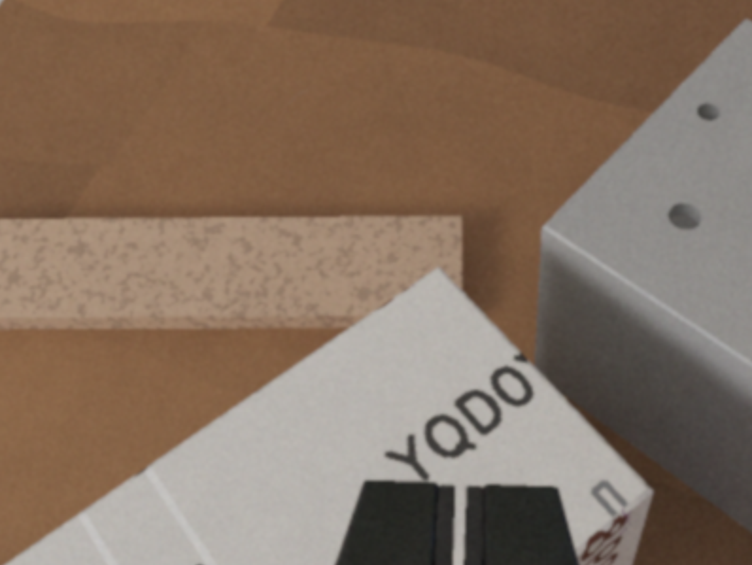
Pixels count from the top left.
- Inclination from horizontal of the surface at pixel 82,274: 0 deg
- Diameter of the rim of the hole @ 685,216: 0.6 centimetres
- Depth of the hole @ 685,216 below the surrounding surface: 0.4 centimetres
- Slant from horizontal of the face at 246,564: 0 deg
